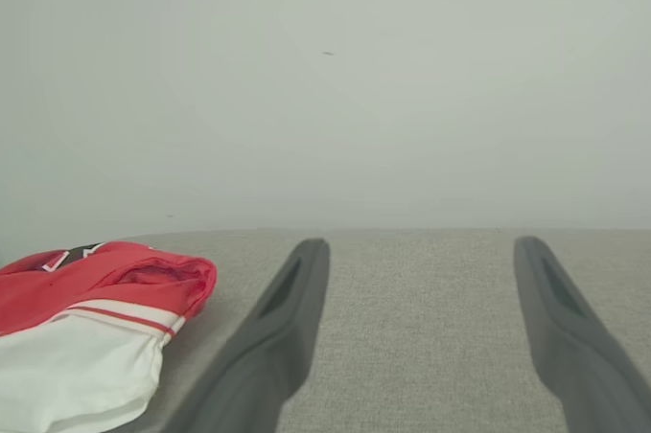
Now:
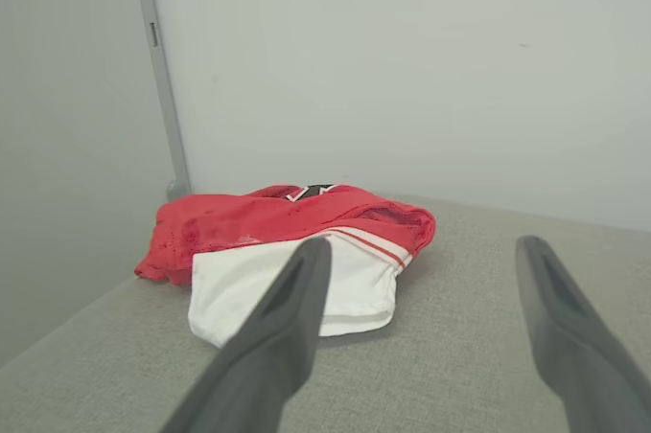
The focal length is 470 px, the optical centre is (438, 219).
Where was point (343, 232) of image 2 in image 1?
[88, 308]
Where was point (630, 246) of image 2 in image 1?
[452, 252]
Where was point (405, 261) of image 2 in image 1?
[173, 326]
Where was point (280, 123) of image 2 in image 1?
[77, 168]
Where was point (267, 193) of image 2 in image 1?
[19, 267]
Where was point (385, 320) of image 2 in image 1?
[141, 408]
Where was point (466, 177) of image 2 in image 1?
[301, 198]
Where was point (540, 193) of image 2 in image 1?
[380, 204]
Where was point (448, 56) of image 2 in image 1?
[253, 73]
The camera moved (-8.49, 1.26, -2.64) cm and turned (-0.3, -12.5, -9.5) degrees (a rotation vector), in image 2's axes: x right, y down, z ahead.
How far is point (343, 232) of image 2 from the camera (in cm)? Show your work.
In image 1: (88, 308)
Lens distortion: too large to triangulate
Depth by eye ≈ 34.6 cm
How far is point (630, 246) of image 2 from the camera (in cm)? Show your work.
In image 1: (452, 252)
Lens distortion: small
Without the rotation = (452, 252) rotated by (0.3, 12.5, 9.5) degrees = (551, 261)
Shift in x = 551 − 630 = -79 px
Pixels from centre = 551 − 438 = 113 px
Depth = (focal length × move right − pixels from centre × move ahead) / shift = (470 × (-8.49) − 113 × (-2.64)) / (-79) = (-3990.3 − (-298.32)) / (-79) = -3691.98 / (-79) = 46.7 cm
